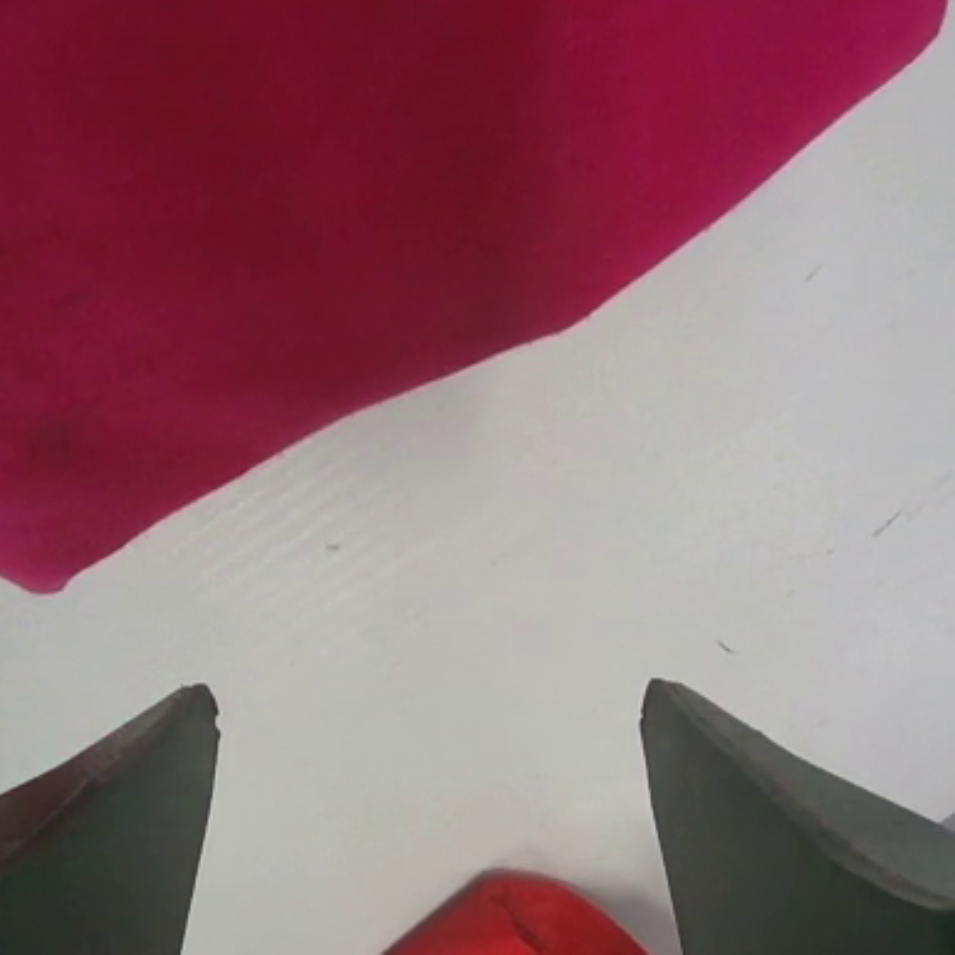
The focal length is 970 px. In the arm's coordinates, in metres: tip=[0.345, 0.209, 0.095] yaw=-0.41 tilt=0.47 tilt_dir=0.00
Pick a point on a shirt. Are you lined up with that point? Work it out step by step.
Shirt: at (261, 236)
Where the gripper would land: (268, 453)
Offset right in the picture ≈ -0.009 m
Offset up in the picture ≈ 0.064 m
Picture right, in the arm's axes = (cos(yaw), sin(yaw)) = (cos(-0.41), sin(-0.41)) = (0.917, -0.399)
Picture up, in the arm's axes = (-sin(yaw), cos(yaw)) = (0.399, 0.917)
Move = offset right × picture right + offset up × picture up = -0.009 × (0.917, -0.399) + 0.064 × (0.399, 0.917) = (0.017, 0.062) m
Goal = tip + move = (0.345, 0.209) + (0.017, 0.062) = (0.362, 0.271) m
Length of the move = √(0.017² + 0.062²) = 0.064 m
Lined up (within 0.02 m)? 0.064 ≥ 0.02, so no
